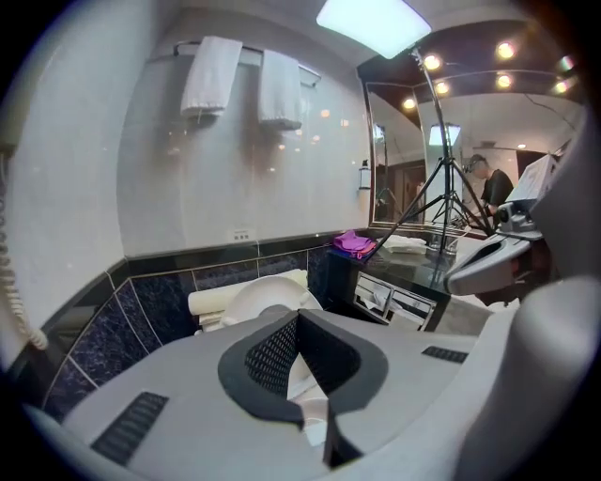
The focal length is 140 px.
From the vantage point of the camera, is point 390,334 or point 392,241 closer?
point 390,334

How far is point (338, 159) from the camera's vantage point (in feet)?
2.052

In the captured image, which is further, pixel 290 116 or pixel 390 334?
pixel 290 116

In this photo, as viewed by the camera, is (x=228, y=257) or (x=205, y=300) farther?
(x=228, y=257)

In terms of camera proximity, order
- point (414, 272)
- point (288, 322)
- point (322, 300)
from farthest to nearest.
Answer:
1. point (322, 300)
2. point (414, 272)
3. point (288, 322)

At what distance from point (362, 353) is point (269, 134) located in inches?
23.33

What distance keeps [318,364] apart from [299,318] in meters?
0.036

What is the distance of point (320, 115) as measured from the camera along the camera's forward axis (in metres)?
0.526

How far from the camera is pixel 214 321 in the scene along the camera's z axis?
0.358m

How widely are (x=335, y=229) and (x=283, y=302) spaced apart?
471 mm

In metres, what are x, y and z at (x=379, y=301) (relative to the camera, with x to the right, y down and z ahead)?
(0.315, 0.238, 0.476)

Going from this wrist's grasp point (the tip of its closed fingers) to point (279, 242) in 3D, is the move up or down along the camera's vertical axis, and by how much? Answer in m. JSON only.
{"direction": "up", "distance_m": 0.039}

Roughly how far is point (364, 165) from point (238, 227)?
2.271 feet

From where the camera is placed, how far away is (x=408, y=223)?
2.537 feet

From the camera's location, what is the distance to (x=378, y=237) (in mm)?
828

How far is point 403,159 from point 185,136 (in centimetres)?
117.4

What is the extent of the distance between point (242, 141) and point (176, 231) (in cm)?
35.9

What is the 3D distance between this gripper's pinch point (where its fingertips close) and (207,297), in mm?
425

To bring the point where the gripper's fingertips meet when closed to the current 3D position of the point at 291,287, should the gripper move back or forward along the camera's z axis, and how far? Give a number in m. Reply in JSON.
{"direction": "forward", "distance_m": 0.272}

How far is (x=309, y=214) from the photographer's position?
599 millimetres

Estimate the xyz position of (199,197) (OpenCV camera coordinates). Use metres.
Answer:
(-0.299, -0.127, 0.376)

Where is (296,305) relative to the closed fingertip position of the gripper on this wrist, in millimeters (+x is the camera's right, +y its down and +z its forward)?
(-11, 129, 258)

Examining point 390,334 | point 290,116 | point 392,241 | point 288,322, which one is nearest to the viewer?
point 390,334

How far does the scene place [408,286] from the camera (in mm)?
385

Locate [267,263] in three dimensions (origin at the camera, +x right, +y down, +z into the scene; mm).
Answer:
(-118, 95, 541)

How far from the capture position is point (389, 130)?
0.776 metres

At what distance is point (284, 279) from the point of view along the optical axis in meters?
0.370
